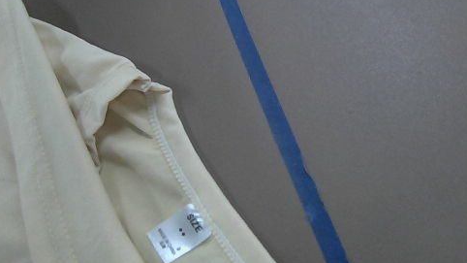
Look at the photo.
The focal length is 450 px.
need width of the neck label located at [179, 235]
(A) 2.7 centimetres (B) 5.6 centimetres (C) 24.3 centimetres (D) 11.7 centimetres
(A)
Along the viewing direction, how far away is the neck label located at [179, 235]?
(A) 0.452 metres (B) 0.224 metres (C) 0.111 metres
(B)
